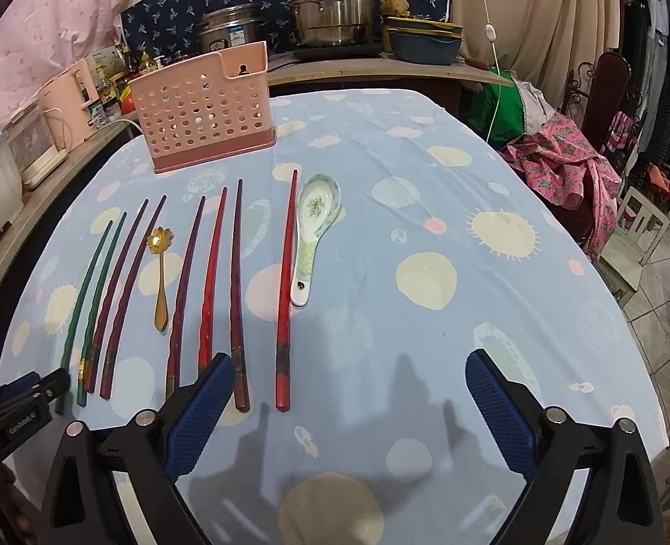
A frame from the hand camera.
How far back is point 145,193 relative to point 360,415, as seen by the camera (cm)? Answer in JSON.
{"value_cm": 17.3}

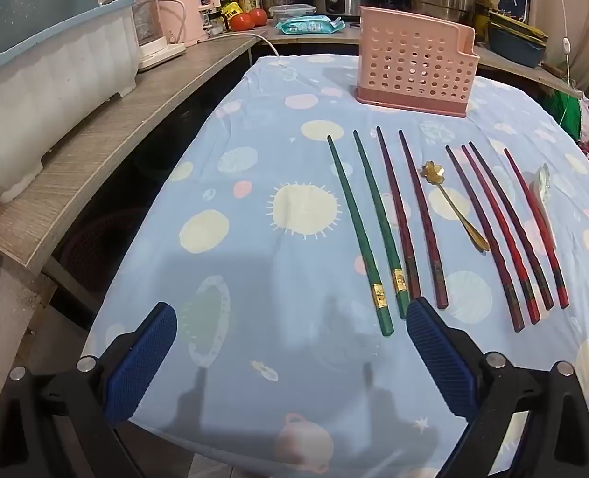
How far back is point 477,282 relative to point 222,410, as seen by the camera (cm)? Answer in JSON.
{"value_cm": 4.5}

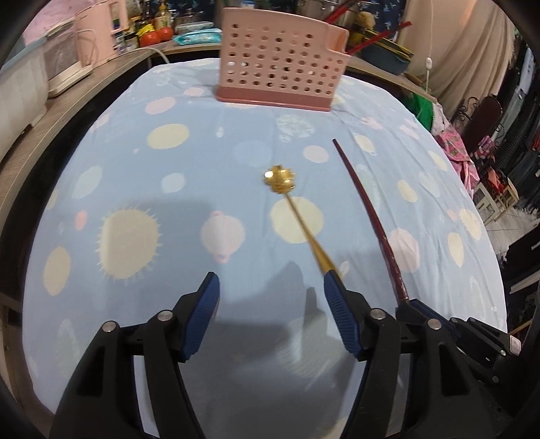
How far back is point 331,109 relative to point 105,295, as seen by the camera (cm)? Answer in JSON.
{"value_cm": 18.2}

